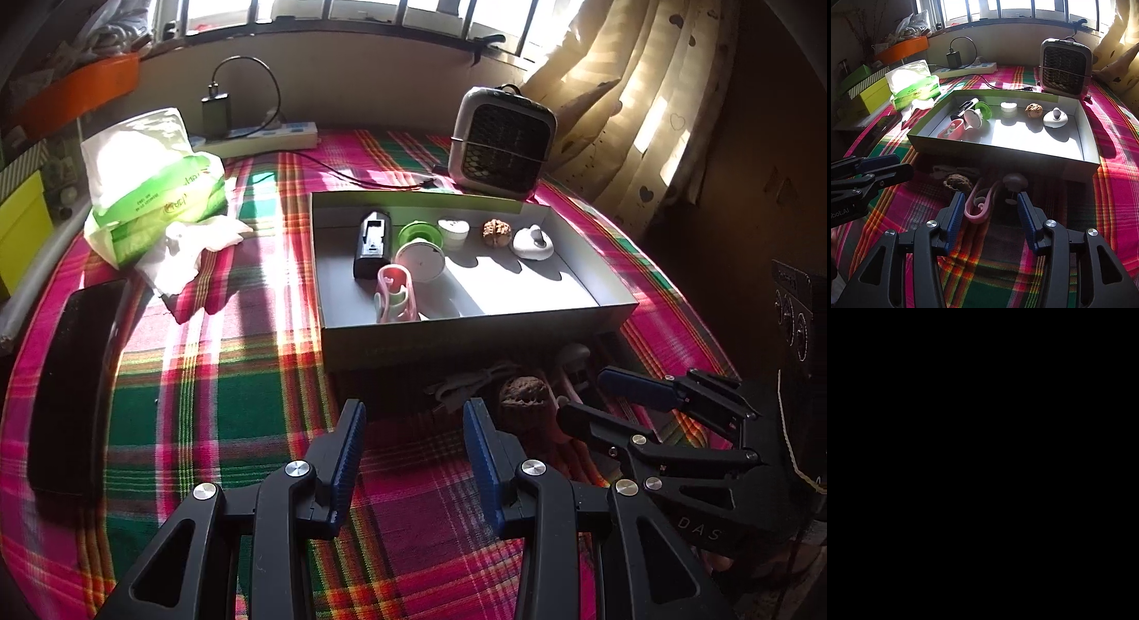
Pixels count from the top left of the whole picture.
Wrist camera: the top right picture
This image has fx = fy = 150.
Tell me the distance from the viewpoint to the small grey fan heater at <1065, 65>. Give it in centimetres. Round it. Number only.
22
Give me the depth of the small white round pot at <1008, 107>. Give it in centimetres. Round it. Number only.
23
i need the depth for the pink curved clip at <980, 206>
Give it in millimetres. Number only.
126
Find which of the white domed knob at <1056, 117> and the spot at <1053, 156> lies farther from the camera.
white domed knob at <1056, 117>
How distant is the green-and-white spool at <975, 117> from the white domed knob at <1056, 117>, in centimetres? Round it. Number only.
12
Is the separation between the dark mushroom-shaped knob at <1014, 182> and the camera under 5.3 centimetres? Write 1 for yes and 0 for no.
0
